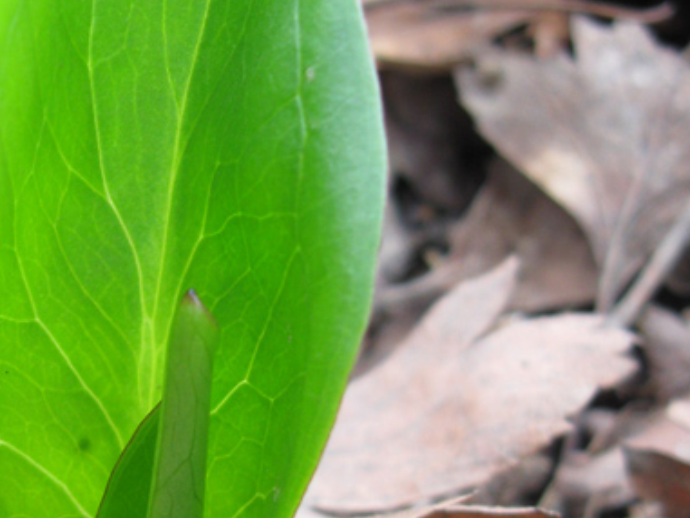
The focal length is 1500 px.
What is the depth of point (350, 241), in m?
0.104
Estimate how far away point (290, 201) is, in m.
0.105
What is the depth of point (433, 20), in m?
0.195
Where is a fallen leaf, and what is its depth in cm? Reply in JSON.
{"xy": [464, 401], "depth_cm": 14.9}
